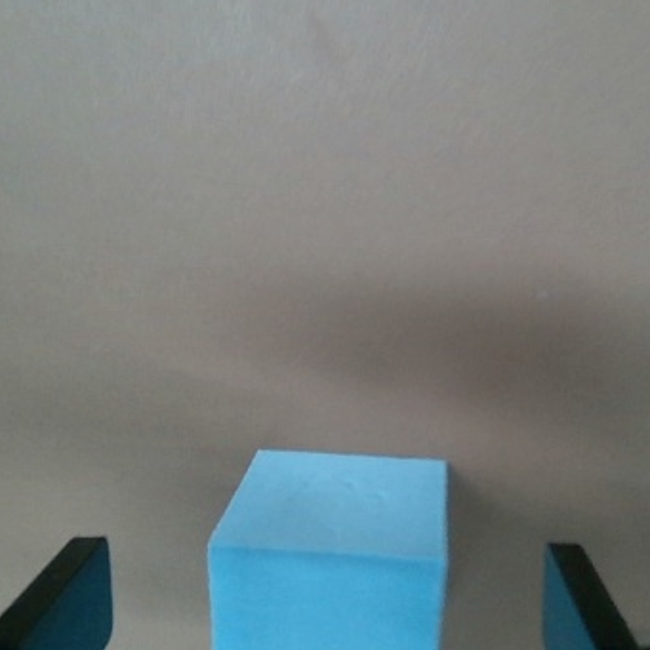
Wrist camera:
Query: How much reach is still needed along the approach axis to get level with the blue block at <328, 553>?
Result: 0.014 metres.
